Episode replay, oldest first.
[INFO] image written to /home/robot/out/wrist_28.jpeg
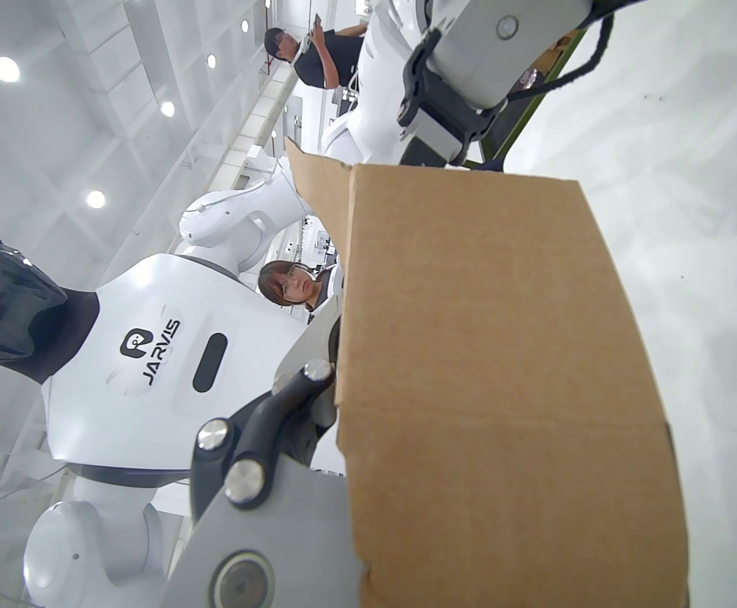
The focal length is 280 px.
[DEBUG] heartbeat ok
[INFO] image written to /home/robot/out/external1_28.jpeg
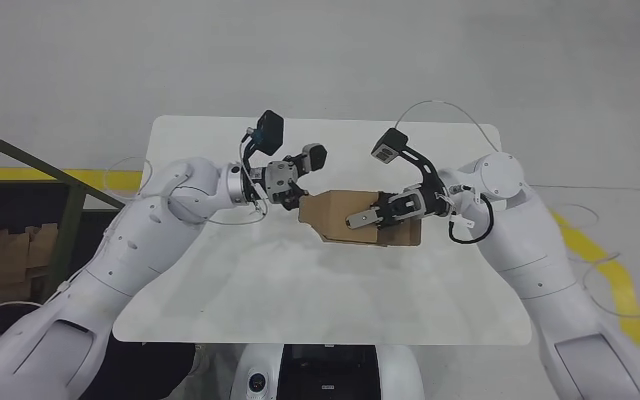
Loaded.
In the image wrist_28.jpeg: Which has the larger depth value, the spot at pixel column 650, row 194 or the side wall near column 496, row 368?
spot at pixel column 650, row 194
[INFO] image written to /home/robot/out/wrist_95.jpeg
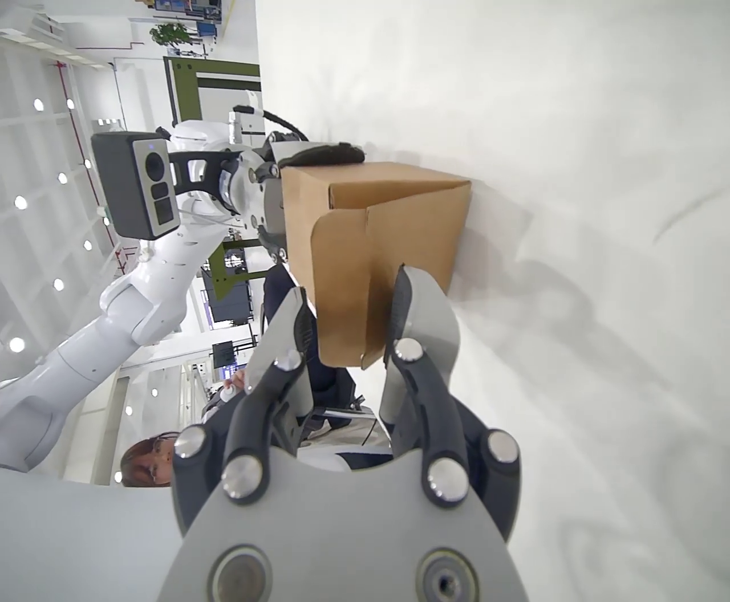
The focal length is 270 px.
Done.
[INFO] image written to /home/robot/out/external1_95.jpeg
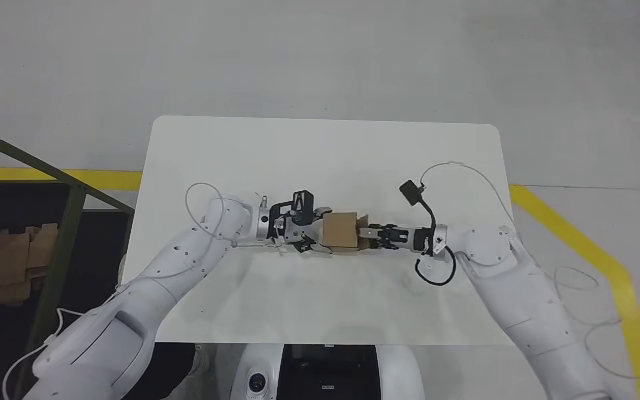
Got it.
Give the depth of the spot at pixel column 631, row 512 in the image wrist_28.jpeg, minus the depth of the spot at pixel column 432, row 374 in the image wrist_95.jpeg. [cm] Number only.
-3.0
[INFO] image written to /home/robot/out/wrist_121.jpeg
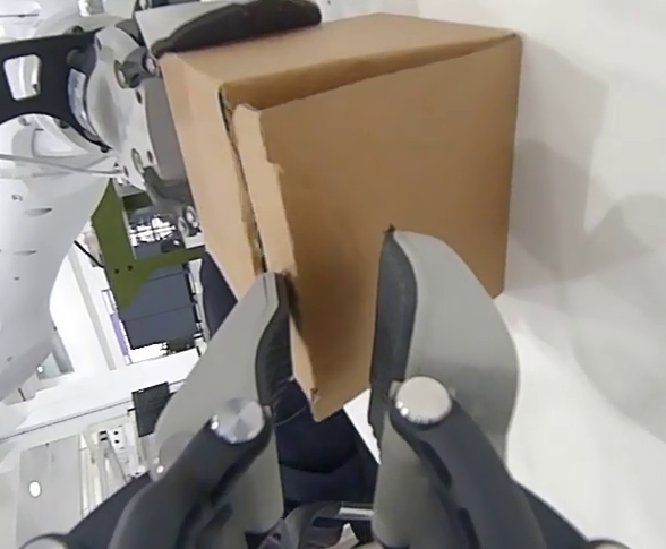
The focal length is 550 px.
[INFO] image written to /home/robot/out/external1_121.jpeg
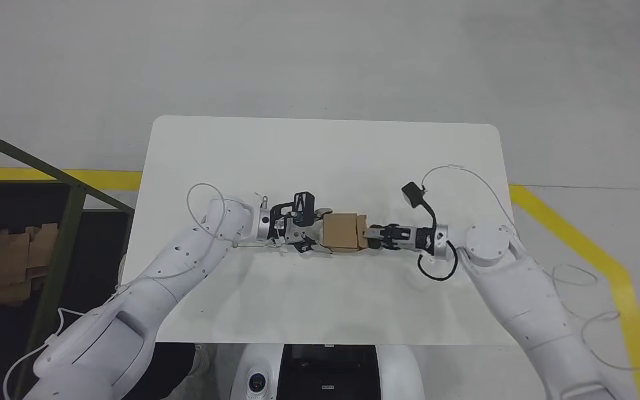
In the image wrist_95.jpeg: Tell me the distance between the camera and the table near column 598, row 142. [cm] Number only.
9.0
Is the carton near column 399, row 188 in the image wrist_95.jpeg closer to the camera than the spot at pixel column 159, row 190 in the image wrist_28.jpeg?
yes
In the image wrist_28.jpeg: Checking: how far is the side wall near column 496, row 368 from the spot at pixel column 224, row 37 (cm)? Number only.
709.1
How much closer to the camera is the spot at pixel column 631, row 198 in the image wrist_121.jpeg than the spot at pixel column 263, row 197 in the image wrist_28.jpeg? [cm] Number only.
33.1
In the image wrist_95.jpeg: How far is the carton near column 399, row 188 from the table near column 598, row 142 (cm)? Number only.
7.5
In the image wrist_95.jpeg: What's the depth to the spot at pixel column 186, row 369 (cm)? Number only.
615.6
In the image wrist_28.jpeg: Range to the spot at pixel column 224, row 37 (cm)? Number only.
473.2
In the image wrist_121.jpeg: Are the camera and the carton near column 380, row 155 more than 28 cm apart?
no
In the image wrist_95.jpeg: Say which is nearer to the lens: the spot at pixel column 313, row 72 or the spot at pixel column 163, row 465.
spot at pixel column 313, row 72
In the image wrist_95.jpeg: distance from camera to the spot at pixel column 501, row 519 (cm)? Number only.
5.3
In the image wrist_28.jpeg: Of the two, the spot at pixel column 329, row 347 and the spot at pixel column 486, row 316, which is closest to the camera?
spot at pixel column 486, row 316
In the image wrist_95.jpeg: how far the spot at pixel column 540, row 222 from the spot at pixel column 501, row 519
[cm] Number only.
11.3
